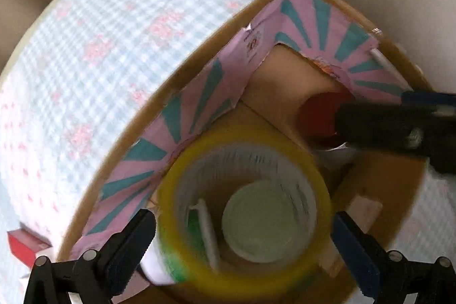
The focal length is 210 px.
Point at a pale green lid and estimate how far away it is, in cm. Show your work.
Location: (265, 220)
Opposite edges: (222, 230), (295, 215)
Size in pixels = √((295 − 222)² + (230 − 215)²) = 75 px
True size ≈ 5.7 cm
Depth = focal length × true size / size in pixels = 210 × 5.7 / 75 = 16.0 cm
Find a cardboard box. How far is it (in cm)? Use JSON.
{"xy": [176, 89], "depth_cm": 11.4}
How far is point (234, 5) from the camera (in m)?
0.211
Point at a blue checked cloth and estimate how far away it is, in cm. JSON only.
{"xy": [86, 58], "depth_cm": 20.0}
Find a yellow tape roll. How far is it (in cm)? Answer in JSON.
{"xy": [243, 213], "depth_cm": 15.3}
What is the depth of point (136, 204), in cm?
16.4
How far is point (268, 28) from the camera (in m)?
0.150
